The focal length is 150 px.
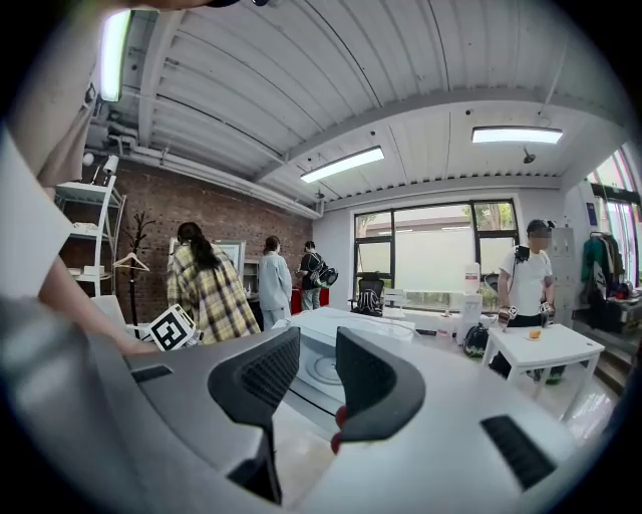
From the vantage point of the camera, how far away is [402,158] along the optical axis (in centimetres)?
197.1

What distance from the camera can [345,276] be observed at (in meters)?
3.595

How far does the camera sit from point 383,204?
125.74 inches

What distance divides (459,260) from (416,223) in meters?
1.193

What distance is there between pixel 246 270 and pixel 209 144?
2.179 m

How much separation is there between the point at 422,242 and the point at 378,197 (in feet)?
4.490

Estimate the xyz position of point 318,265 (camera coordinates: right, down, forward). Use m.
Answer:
(-0.074, 0.205, 2.681)

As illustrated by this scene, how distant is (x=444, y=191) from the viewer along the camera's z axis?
2.391 m

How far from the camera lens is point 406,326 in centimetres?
49.0

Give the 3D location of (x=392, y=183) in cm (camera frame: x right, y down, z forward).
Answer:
(142.0, -143.6, 275.3)

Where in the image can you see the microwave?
[346, 325]

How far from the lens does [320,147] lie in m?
1.684

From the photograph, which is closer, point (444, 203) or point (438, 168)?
point (438, 168)

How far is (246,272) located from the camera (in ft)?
8.554

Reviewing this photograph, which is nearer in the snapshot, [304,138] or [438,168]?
[304,138]

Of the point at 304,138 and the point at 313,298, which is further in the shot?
the point at 313,298

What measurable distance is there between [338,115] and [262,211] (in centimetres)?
225.5

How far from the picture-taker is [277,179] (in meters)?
2.776
